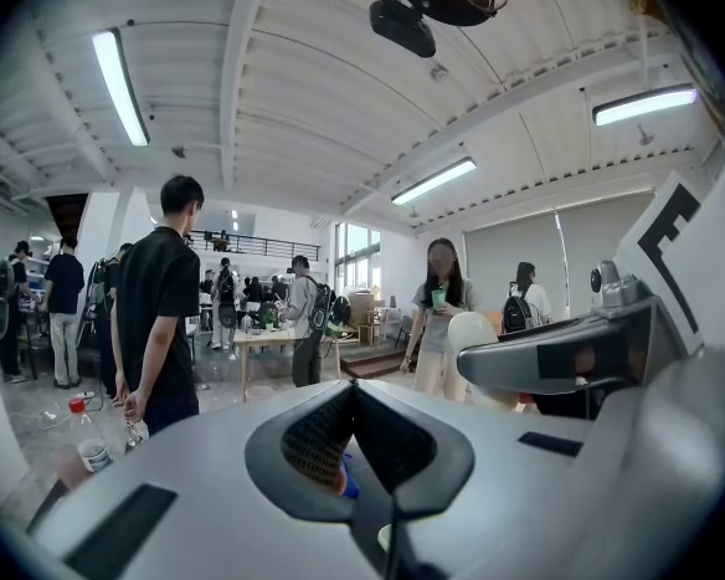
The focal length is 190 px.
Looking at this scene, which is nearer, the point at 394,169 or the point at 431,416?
the point at 431,416

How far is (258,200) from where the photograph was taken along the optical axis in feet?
7.78

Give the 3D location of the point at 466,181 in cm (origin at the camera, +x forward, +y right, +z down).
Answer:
(221.9, 143.4, -147.6)

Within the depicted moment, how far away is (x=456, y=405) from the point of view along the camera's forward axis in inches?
2.86

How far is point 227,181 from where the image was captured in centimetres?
197.6

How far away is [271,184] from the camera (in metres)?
2.30

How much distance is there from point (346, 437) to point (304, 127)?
7.414 feet

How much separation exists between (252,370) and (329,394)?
9.745ft

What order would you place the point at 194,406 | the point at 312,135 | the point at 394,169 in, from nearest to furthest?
1. the point at 194,406
2. the point at 312,135
3. the point at 394,169

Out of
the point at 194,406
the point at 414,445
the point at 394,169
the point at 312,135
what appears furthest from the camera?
the point at 394,169

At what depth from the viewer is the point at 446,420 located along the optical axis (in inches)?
2.49

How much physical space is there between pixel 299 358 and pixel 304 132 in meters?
2.32

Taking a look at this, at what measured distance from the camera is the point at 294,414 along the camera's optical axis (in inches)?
2.62

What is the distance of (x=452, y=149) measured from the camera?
1700 millimetres

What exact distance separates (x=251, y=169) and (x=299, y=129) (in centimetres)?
91.7

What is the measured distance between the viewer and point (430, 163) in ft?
6.43

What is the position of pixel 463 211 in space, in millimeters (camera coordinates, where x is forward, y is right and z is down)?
(2962, 1774, -1360)

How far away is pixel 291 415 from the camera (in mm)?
65

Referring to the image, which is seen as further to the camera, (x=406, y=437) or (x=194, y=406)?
(x=194, y=406)

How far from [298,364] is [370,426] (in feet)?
6.40

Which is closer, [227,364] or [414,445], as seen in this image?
[414,445]

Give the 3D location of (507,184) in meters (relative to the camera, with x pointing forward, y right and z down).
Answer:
(2.112, 2.058, -1.482)

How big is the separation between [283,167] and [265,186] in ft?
1.79
